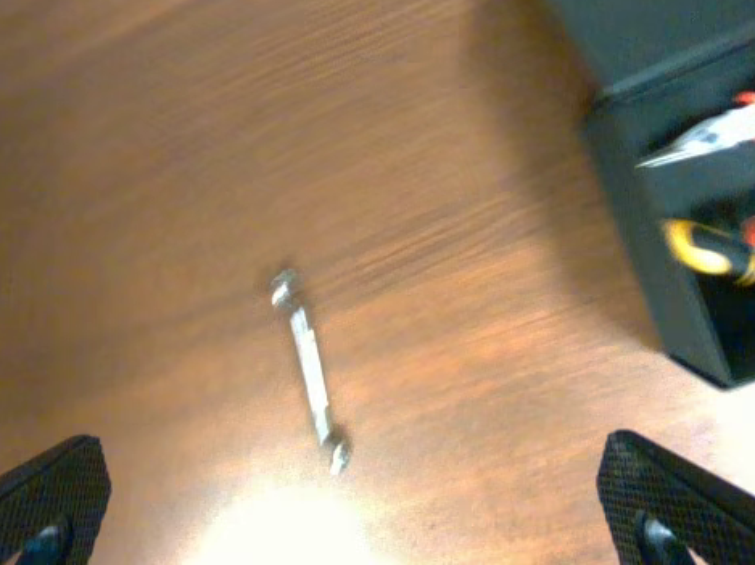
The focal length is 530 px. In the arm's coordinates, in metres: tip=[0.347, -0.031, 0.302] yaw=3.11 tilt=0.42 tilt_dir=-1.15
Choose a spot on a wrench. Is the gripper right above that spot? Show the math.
Wrench: at (285, 290)
Spot straight below the gripper: (434, 289)
Gap right in the picture: about -0.119 m
Gap up in the picture: about -0.004 m
Picture right, in the arm's axes = (cos(yaw), sin(yaw)) = (cos(3.11), sin(3.11)) = (-1.000, 0.032)
Picture up, in the arm's axes = (-sin(yaw), cos(yaw)) = (-0.032, -1.000)
Move = gap right * picture right + gap up * picture up = -0.119 * (-1.000, 0.032) + (-0.004) * (-0.032, -1.000) = (0.119, 0.000) m
New position = tip + move = (0.347, -0.031) + (0.119, 0.000) = (0.466, -0.031) m
Length of the move = sqrt(0.119^2 + 0.000^2) = 0.119 m
Lined up (within 0.02 m)? 0.119 >= 0.02, so no
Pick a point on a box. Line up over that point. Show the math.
Box: at (680, 44)
Spot straight below the gripper: (434, 289)
Gap right in the picture: about 0.135 m
Gap up in the picture: about 0.148 m
Picture right, in the arm's axes = (cos(yaw), sin(yaw)) = (cos(3.11), sin(3.11)) = (-1.000, 0.032)
Picture up, in the arm's axes = (-sin(yaw), cos(yaw)) = (-0.032, -1.000)
Move = gap right * picture right + gap up * picture up = 0.135 * (-1.000, 0.032) + 0.148 * (-0.032, -1.000) = (-0.140, -0.144) m
New position = tip + move = (0.347, -0.031) + (-0.140, -0.144) = (0.207, -0.175) m
Length of the move = sqrt((-0.140)^2 + (-0.144)^2) = 0.201 m
Already lined up (within 0.02 m)? 0.201 >= 0.02, so no
